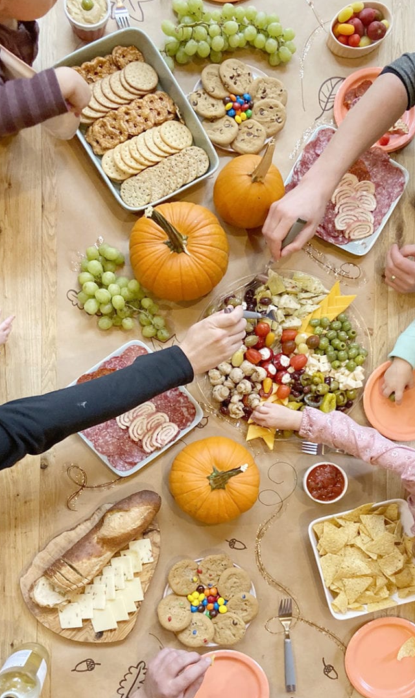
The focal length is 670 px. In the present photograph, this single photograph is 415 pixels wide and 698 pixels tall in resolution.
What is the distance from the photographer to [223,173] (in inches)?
77.2

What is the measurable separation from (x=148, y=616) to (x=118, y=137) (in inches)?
55.8

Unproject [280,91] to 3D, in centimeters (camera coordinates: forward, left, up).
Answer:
(208, -23, 80)

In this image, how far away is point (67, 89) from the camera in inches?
69.0

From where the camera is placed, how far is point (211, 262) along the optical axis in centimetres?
189

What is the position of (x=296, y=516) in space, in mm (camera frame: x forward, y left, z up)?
(2012, -268, -507)

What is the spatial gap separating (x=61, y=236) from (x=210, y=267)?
495 millimetres

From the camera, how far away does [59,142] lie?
81.6 inches

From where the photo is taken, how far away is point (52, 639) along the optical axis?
190cm

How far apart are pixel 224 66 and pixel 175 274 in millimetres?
700

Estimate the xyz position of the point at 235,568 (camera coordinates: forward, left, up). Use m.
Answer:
(1.94, -0.08, -0.64)

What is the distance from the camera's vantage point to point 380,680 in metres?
1.96

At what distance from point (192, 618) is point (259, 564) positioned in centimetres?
25

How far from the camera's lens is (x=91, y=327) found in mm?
2024

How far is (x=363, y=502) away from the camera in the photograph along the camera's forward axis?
6.69 feet

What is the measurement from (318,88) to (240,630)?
5.51ft

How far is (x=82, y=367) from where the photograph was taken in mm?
2010

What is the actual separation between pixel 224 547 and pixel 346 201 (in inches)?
43.7
